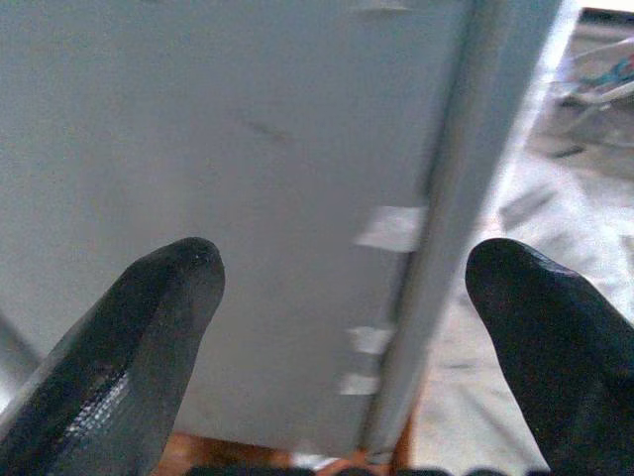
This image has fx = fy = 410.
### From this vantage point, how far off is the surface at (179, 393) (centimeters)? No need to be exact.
8 cm

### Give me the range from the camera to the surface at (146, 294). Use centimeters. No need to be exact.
7 cm

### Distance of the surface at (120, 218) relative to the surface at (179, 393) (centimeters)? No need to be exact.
24 cm

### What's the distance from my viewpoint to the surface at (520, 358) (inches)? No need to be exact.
3 in

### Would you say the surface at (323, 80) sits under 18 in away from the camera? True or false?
true

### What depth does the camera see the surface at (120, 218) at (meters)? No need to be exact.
0.29 m

